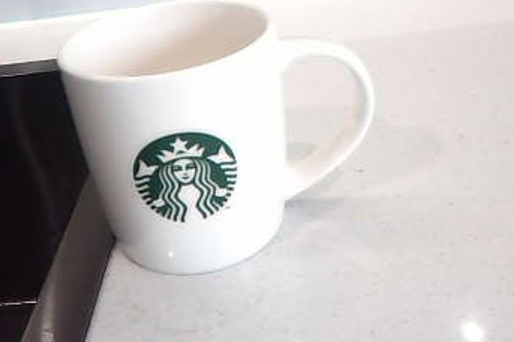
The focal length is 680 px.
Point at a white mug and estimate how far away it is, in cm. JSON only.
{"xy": [173, 84], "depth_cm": 23.5}
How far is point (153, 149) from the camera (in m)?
0.25
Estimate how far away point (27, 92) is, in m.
0.47
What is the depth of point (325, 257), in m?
0.28
